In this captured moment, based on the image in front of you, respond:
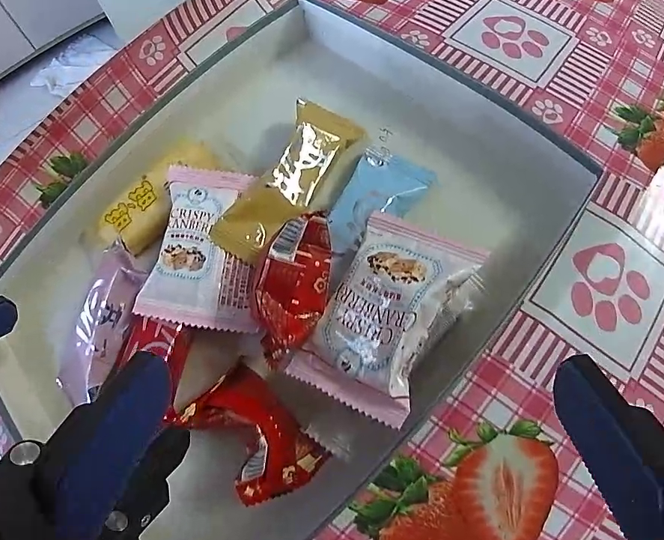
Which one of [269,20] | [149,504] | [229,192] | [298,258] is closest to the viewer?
[149,504]

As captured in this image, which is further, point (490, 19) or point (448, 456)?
point (490, 19)

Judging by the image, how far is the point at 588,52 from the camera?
0.810ft

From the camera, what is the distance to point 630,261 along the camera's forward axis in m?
0.20

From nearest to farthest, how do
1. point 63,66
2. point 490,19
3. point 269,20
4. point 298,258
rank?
1. point 298,258
2. point 269,20
3. point 490,19
4. point 63,66

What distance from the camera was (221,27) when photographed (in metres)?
0.26

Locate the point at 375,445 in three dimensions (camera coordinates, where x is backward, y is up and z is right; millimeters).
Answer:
(-184, -74, 17)

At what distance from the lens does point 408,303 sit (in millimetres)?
167

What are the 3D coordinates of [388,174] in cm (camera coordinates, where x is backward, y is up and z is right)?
(-22.0, 4.6, 2.8)

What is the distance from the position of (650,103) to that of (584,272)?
5.26 inches

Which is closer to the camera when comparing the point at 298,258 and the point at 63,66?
the point at 298,258

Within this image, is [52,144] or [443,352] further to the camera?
[52,144]

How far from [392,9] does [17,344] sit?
326 millimetres

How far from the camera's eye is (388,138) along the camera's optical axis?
238mm

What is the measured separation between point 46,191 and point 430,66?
0.23 metres

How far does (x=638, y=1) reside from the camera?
0.847ft

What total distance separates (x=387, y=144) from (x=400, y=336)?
11.6 centimetres

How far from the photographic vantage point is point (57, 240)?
232mm

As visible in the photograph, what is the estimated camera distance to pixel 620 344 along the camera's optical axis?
188mm

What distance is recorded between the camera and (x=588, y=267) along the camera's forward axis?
20.2cm

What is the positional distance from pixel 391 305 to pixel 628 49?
255 mm

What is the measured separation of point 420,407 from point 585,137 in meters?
0.17

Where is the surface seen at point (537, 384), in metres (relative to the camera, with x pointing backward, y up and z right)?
(-0.190, -0.054, 0.092)
